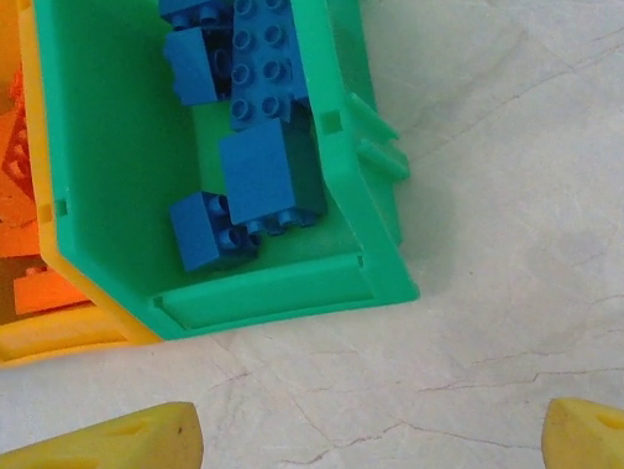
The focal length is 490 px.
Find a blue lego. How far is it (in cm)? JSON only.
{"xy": [208, 238], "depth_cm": 21.1}
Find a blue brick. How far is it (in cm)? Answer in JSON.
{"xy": [267, 77], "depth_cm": 21.4}
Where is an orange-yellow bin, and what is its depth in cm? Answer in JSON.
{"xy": [6, 340], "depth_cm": 24.2}
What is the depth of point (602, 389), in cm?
18.3
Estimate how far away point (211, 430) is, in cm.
24.9
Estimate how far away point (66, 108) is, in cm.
18.6
